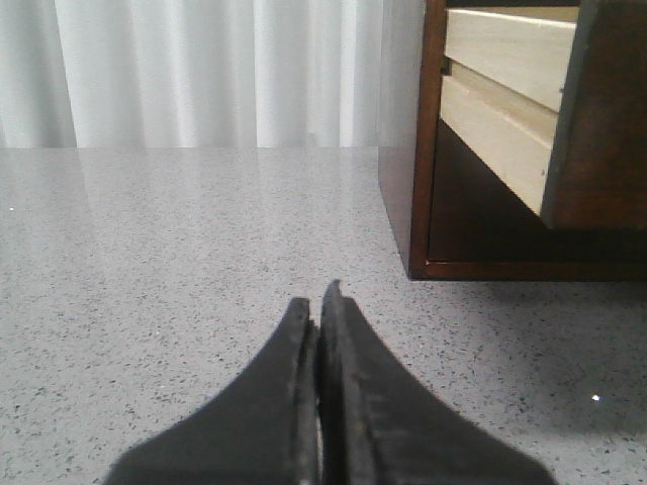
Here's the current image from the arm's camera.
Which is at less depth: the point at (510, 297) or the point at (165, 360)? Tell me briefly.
The point at (165, 360) is the nearer one.
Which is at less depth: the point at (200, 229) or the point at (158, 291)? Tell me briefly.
The point at (158, 291) is the nearer one.
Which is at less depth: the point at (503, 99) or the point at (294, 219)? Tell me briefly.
The point at (503, 99) is the nearer one.
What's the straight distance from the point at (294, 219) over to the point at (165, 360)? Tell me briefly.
Looks like 22.2 centimetres.
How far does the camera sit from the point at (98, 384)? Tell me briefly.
Estimated at 25.1 centimetres.
